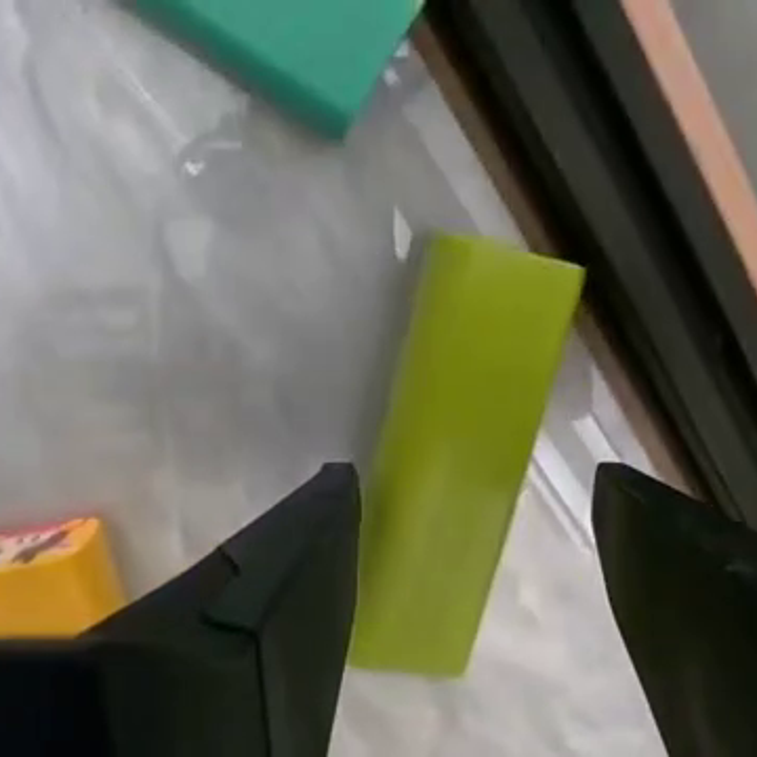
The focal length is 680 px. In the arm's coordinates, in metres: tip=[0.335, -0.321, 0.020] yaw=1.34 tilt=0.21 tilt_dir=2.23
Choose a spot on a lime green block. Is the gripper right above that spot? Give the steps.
Lime green block: at (474, 444)
Where the gripper would land: (476, 495)
Offset right in the picture ≈ -0.001 m
Offset up in the picture ≈ 0.009 m
Picture right, in the arm's axes = (cos(yaw), sin(yaw)) = (cos(1.34), sin(1.34)) = (0.229, 0.973)
Picture up, in the arm's axes = (-sin(yaw), cos(yaw)) = (-0.973, 0.229)
Move = offset right · picture right + offset up · picture up = -0.001 · (0.229, 0.973) + 0.009 · (-0.973, 0.229) = (-0.009, 0.001) m
Target = tip + move = (0.335, -0.321) + (-0.009, 0.001) = (0.326, -0.320) m
Distance to move = √((-0.009)² + 0.001²) = 0.009 m
Lined up (within 0.02 m)? 0.009 < 0.02, so yes
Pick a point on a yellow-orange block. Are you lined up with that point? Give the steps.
Yellow-orange block: at (22, 573)
Where the gripper would land: (476, 495)
Offset right in the picture ≈ -0.073 m
Offset up in the picture ≈ -0.012 m
Picture right, in the arm's axes = (cos(yaw), sin(yaw)) = (cos(1.34), sin(1.34)) = (0.229, 0.973)
Picture up, in the arm's axes = (-sin(yaw), cos(yaw)) = (-0.973, 0.229)
Move = offset right · picture right + offset up · picture up = -0.073 · (0.229, 0.973) + (-0.012) · (-0.973, 0.229) = (-0.005, -0.074) m
Target = tip + move = (0.335, -0.321) + (-0.005, -0.074) = (0.330, -0.395) m
Distance to move = √((-0.005)² + (-0.074)²) = 0.074 m
Lined up (within 0.02 m)? 0.074 ≥ 0.02, so no
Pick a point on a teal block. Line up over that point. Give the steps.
Teal block: at (287, 45)
Where the gripper would land: (476, 495)
Offset right in the picture ≈ -0.028 m
Offset up in the picture ≈ 0.067 m
Picture right, in the arm's axes = (cos(yaw), sin(yaw)) = (cos(1.34), sin(1.34)) = (0.229, 0.973)
Picture up, in the arm's axes = (-sin(yaw), cos(yaw)) = (-0.973, 0.229)
Move = offset right · picture right + offset up · picture up = -0.028 · (0.229, 0.973) + 0.067 · (-0.973, 0.229) = (-0.072, -0.012) m
Target = tip + move = (0.335, -0.321) + (-0.072, -0.012) = (0.263, -0.333) m
Distance to move = √((-0.072)² + (-0.012)²) = 0.073 m
Lined up already (within 0.02 m)? 0.073 ≥ 0.02, so no
